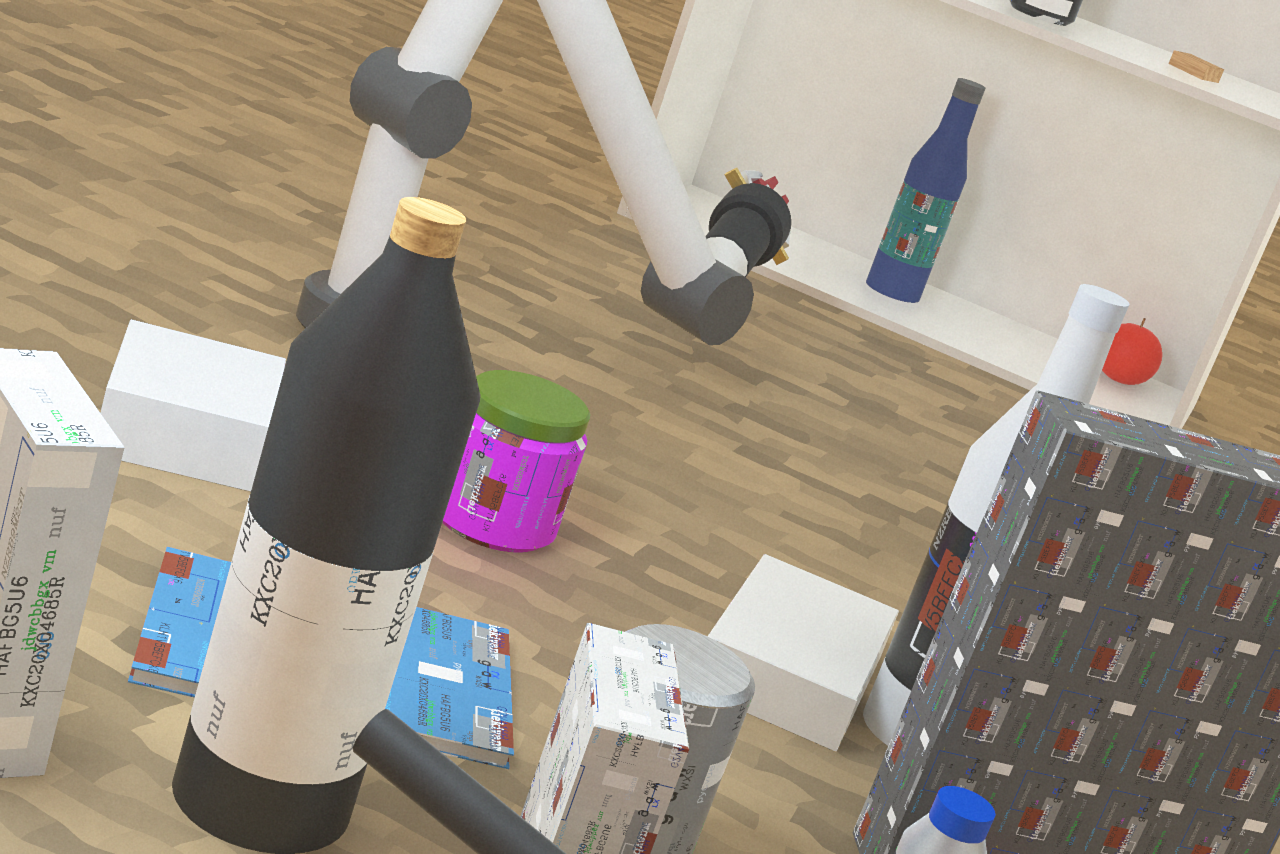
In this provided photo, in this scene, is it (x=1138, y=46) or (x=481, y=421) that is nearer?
(x=481, y=421)

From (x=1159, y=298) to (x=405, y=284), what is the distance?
4.682 feet

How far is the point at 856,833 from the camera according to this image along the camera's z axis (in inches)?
45.57

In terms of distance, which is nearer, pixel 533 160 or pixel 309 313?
pixel 309 313

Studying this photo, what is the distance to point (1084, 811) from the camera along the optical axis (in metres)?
1.11

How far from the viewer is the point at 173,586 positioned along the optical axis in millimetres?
1160

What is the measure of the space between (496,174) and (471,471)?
0.88 metres

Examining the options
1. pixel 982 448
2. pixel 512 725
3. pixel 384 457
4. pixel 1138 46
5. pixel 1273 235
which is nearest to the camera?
pixel 384 457

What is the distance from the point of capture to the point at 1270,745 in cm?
110.4

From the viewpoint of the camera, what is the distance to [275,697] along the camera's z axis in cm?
94.9

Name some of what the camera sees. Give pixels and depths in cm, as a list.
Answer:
- bottle (333, 548): 92.1 cm
- jar (518, 462): 132.3 cm

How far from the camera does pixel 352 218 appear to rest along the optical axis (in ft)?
5.17

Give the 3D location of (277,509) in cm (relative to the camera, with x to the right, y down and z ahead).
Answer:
(-16.1, 3.7, 92.5)

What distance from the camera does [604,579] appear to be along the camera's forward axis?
136.3cm

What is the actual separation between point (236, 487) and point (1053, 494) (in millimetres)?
540

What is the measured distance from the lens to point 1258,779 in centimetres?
111.2

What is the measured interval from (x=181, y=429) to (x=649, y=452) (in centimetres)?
41.5

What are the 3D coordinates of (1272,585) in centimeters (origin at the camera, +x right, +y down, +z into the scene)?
(32.2, 8.1, 106.4)
